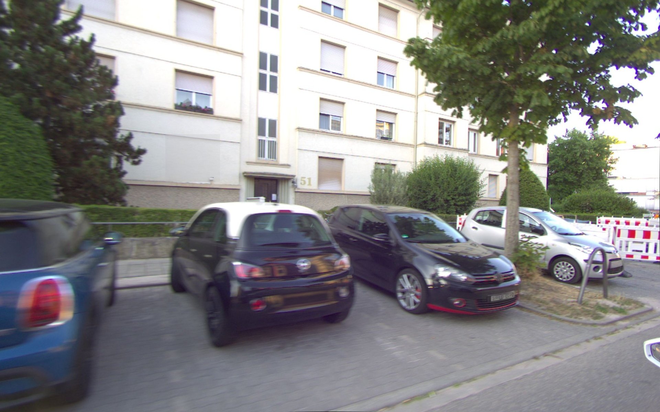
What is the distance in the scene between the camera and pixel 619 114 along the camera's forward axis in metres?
5.77

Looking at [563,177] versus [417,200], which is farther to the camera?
[563,177]

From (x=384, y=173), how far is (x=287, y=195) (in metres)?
5.80

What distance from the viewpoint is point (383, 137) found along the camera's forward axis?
66.3 ft

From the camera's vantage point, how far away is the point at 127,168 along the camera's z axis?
13.7 m

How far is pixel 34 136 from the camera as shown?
336 inches

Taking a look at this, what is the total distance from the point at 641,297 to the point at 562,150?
39780mm

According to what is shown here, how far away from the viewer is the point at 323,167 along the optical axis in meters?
18.4

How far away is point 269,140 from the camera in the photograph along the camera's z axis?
17032 millimetres

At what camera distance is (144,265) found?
6769mm

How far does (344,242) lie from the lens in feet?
13.6

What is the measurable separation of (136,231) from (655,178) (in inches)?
4066

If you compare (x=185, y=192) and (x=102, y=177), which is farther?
(x=185, y=192)

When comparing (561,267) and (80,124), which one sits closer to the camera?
(561,267)

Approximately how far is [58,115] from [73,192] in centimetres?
207

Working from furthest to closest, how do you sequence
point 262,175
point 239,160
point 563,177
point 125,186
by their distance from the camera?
point 563,177
point 262,175
point 239,160
point 125,186

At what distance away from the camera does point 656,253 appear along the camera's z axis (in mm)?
10346

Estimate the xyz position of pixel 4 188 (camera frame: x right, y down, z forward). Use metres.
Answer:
(-7.54, -0.44, 7.79)

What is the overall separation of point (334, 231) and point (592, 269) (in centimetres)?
585

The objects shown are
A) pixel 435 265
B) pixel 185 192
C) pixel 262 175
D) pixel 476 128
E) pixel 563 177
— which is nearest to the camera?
pixel 435 265

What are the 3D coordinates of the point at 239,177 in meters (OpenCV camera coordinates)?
(-4.44, -1.43, 16.07)

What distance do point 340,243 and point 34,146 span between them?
8957 millimetres

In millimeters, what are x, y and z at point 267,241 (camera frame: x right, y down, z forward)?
(-698, 346, 3657)
